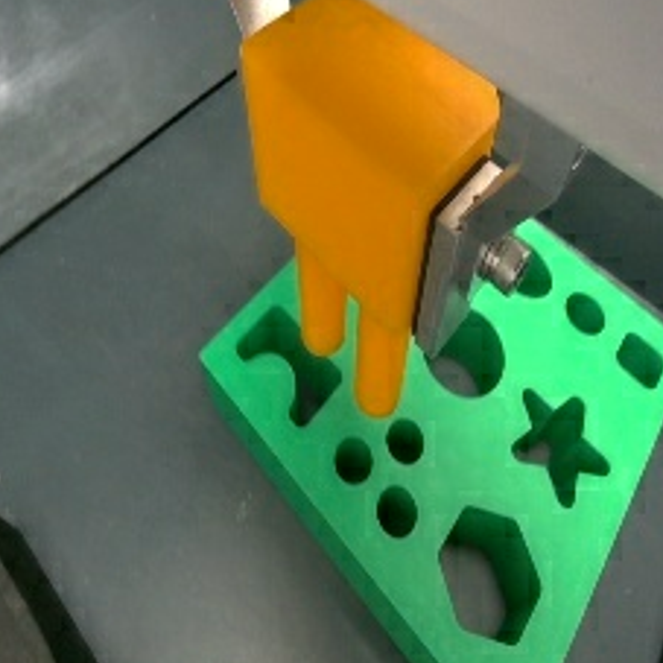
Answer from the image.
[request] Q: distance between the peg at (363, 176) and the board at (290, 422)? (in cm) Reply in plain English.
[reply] The 3D distance between the peg at (363, 176) and the board at (290, 422) comes to 16.7 cm.
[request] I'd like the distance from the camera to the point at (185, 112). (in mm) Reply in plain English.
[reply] Seen from the camera, the point at (185, 112) lies at a depth of 456 mm.
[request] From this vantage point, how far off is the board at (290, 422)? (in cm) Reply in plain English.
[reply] The camera sees the board at (290, 422) at a depth of 26.7 cm.
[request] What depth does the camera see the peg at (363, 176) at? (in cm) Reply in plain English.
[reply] The distance between the lens and the peg at (363, 176) is 11.9 cm.
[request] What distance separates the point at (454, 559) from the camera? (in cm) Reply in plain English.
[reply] The point at (454, 559) sits 28.5 cm from the camera.
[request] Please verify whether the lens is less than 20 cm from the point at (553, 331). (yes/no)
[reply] no
